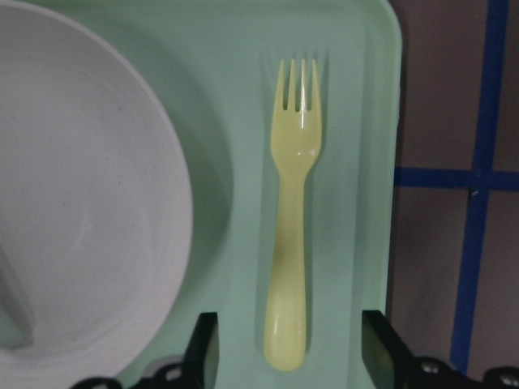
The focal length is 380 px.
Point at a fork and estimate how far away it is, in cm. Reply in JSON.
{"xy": [296, 127], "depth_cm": 19.0}
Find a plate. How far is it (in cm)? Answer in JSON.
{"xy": [96, 208], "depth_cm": 20.1}
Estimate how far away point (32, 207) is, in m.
0.203
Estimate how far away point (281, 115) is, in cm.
19.1
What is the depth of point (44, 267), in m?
0.206
